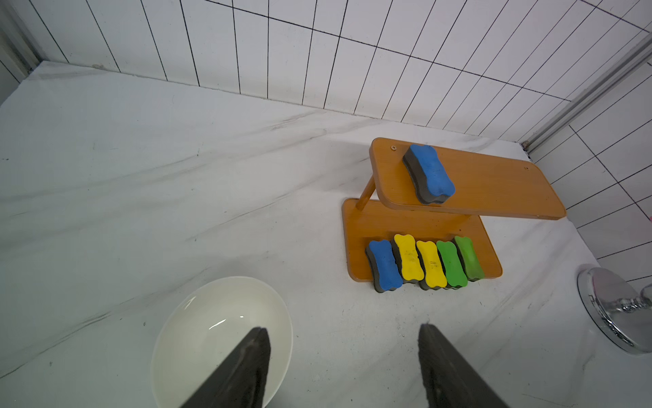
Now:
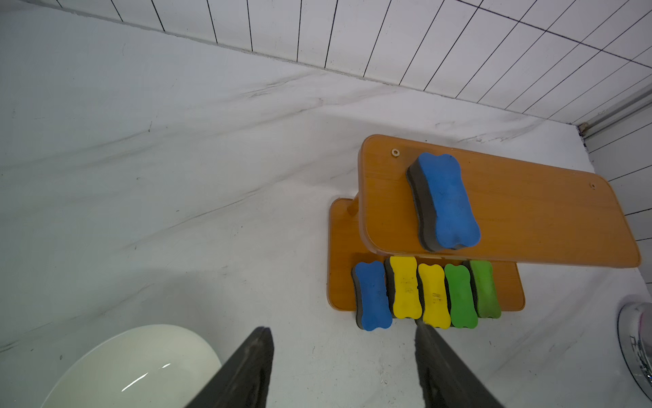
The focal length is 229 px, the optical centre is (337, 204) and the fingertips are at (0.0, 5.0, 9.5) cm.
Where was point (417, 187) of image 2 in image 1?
[411, 166]
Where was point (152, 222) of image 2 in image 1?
[206, 221]
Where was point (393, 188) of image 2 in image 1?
[396, 168]
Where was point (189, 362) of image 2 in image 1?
[254, 313]
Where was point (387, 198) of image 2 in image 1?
[393, 174]
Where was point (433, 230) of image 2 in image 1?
[425, 187]
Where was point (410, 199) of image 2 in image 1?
[407, 174]
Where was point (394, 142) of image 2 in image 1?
[392, 142]
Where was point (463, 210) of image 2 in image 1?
[443, 175]
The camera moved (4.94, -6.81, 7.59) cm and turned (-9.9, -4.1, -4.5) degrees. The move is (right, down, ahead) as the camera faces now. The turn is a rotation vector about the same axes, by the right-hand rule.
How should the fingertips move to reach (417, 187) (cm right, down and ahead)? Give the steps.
Match in image 1: (411, 166)
Lens distortion: small
Without the rotation = (411, 166) rotated by (9.9, 4.1, 4.5) degrees = (438, 129)
Parallax in y = 129 - 187 = -58 px
Pixels from centre = 129 - 204 = -75 px
Depth = (focal length · move down - pixels from centre · move ahead) / parallax = (229 · (-6.81) - (-75) · 7.59) / (-58) = (-1559.49 - (-569.25)) / (-58) = -990.24 / (-58) = 17.1 cm
Right of the camera = (x - centre x) · depth / focal length = (417 - 337) · 17.1 / 229 = 6.0 cm
Down from the camera = (y - centre y) · depth / focal length = (187 - 204) · 17.1 / 229 = -1.3 cm
From the fingertips = (right, down, depth) - fingertips = (6.0, -1.3, 17.1) - (0.0, 5.0, 9.5) = (6.0, -6.3, 7.6) cm
If I closed now, would that point be between the fingertips? no
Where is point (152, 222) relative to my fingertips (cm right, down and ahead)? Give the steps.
Match in image 1: (206, 221)
Lens distortion: small
Without the rotation = (206, 221) rotated by (9.9, 4.1, 4.5) degrees = (227, 172)
Parallax in x = 227 - 152 = 75 px
Pixels from centre = 227 - 337 = -110 px
Depth = (focal length · move right - pixels from centre · move ahead) / parallax = (229 · 4.94 - (-110) · 7.59) / 75 = (1131.26 - (-834.9)) / 75 = 1966.16 / 75 = 26.2 cm
Right of the camera ≈ -21.3 cm
Down from the camera ≈ 1.9 cm
From the fingertips = (right, down, depth) - fingertips = (-21.3, 1.9, 26.2) - (0.0, 5.0, 9.5) = (-21.3, -3.1, 16.7) cm
If I closed now, would that point be between the fingertips? no
